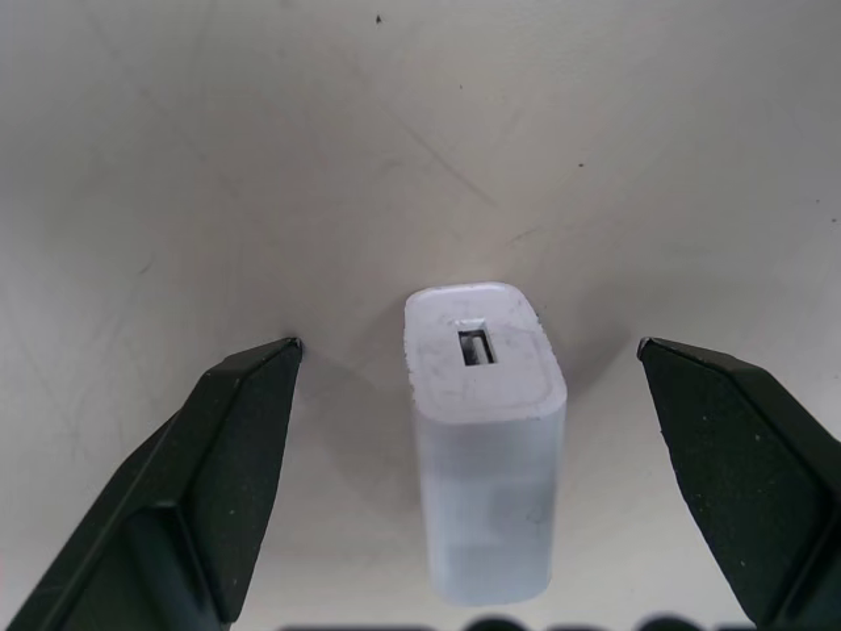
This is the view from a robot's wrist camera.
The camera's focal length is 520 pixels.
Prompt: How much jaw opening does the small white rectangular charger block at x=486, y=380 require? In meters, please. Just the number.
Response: 0.022

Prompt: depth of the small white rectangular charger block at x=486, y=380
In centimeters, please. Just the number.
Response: 8.1

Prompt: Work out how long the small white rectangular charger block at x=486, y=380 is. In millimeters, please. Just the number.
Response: 58

